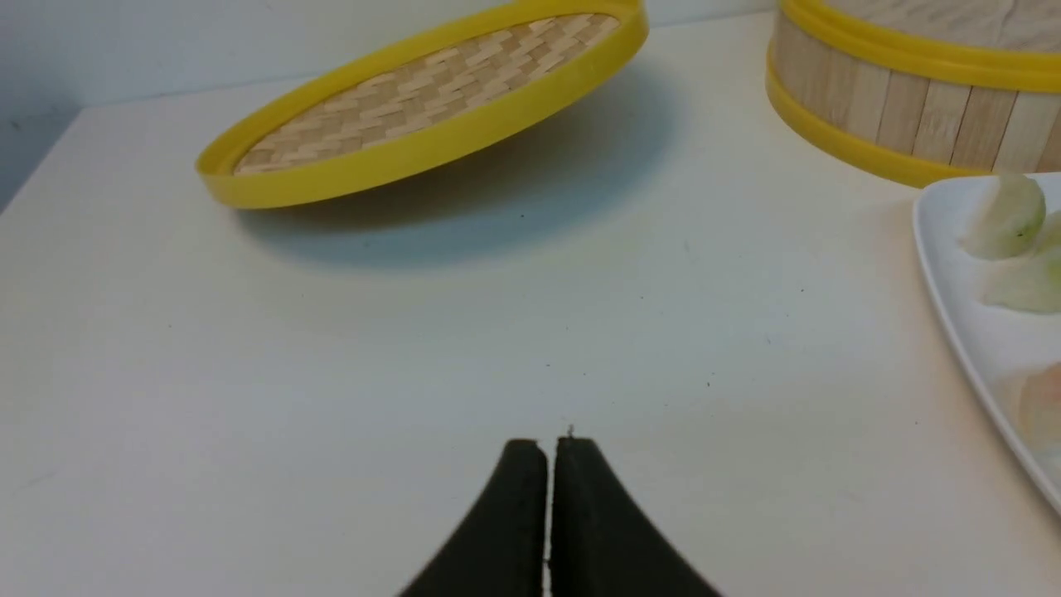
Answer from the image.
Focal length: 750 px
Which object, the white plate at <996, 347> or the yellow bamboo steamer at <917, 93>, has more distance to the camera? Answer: The yellow bamboo steamer.
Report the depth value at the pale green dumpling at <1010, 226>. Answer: 307 mm.
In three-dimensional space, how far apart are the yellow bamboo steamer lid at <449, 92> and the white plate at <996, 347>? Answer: 303 mm.
